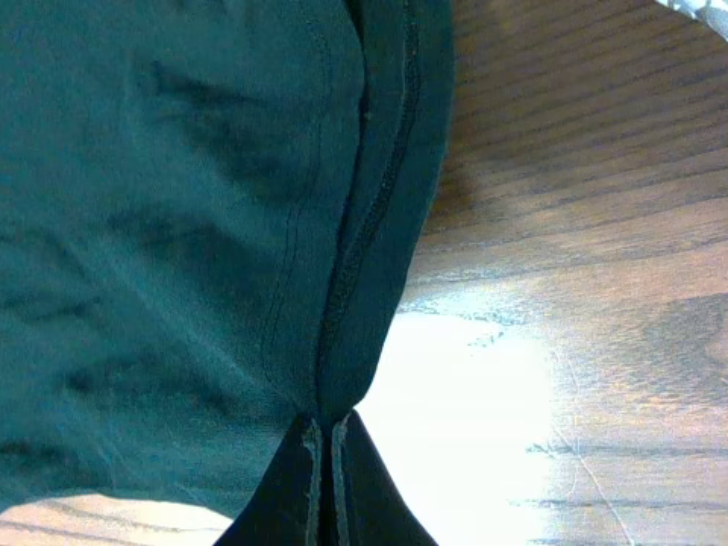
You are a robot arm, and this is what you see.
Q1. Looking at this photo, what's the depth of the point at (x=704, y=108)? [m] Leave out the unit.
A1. 0.158

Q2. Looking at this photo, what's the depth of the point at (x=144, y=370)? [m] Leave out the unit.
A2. 0.218

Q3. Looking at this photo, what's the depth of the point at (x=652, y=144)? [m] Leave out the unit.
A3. 0.163

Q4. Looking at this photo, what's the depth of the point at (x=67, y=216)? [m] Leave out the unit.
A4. 0.217

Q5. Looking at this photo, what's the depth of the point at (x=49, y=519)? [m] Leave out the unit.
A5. 0.262

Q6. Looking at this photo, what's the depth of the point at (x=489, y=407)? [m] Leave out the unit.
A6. 0.190

